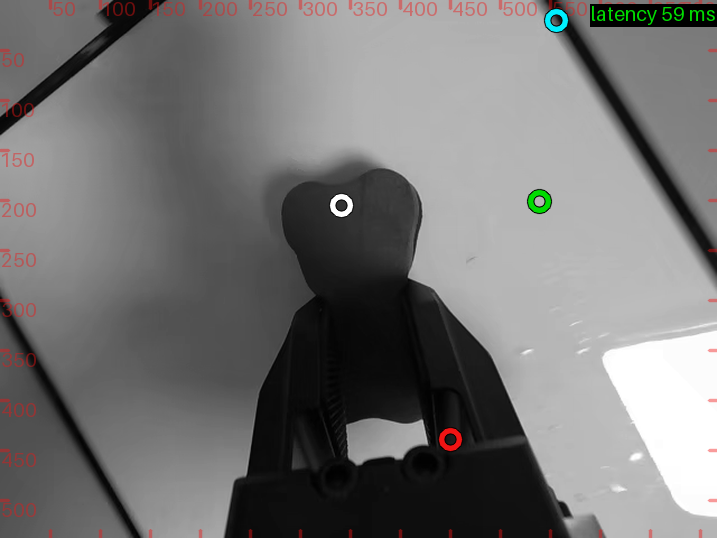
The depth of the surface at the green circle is 15.3 centimetres.
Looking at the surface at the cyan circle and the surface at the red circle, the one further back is the surface at the cyan circle.
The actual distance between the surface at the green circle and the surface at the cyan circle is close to 5.9 centimetres.
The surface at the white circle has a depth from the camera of 12.6 centimetres.
